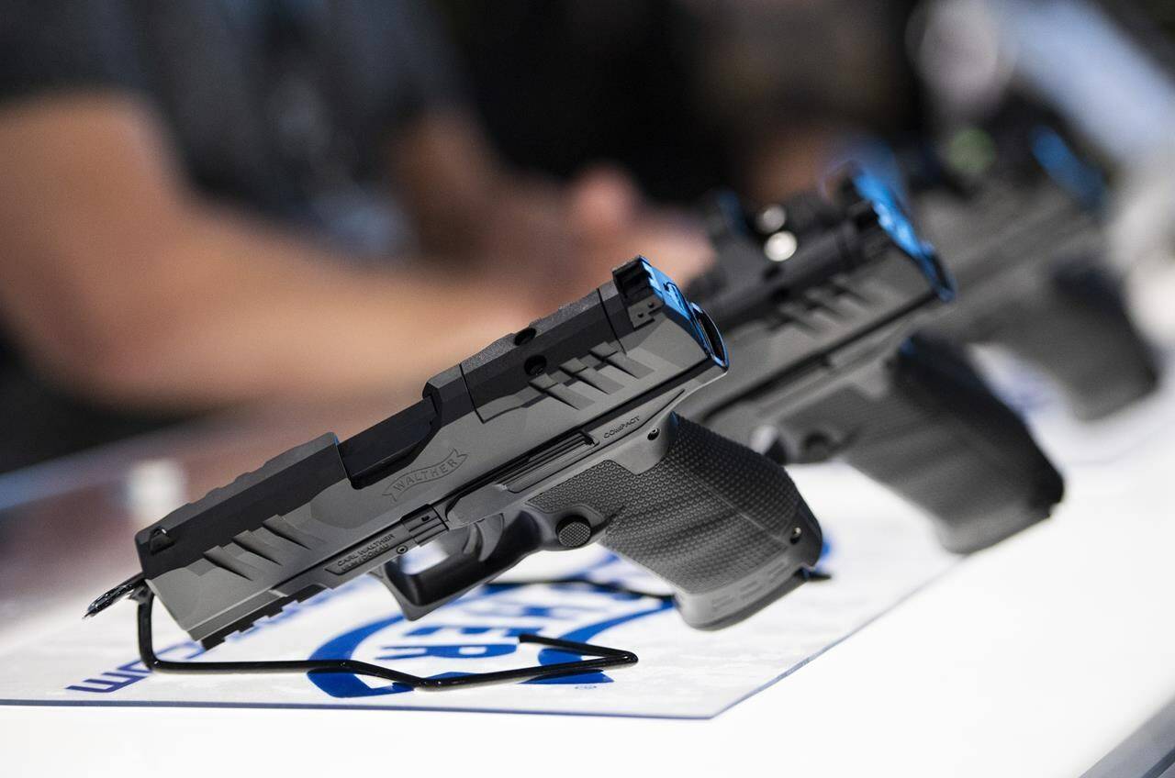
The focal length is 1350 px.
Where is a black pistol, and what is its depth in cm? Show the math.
Pixel: (503, 482)
Edges: (92, 605), (773, 464)
Size in the image = sqrt((773 - 92)^2 + (605 - 464)^2) = 695 px
Actual size ≈ 18.0 cm
Distance from the camera = focal length * actual size / size in the image = 1350 * 18.0 / 695 = 35.0 cm
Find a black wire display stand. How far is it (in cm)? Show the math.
Pixel: (380, 670)
Edges: (139, 649), (633, 663)
Size in the image = sqrt((633 - 139)^2 + (663 - 649)^2) = 494 px
Actual size ≈ 13.3 cm
Distance from the camera = focal length * actual size / size in the image = 1350 * 13.3 / 494 = 36.3 cm
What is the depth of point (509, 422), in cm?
33.9
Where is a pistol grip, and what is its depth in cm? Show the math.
Pixel: (701, 522)
Edges: (573, 477), (812, 564)
Size in the image = sqrt((812 - 573)^2 + (564 - 477)^2) = 254 px
Actual size ≈ 6.9 cm
Distance from the camera = focal length * actual size / size in the image = 1350 * 6.9 / 254 = 36.7 cm
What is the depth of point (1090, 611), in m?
0.381
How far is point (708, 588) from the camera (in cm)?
37.2
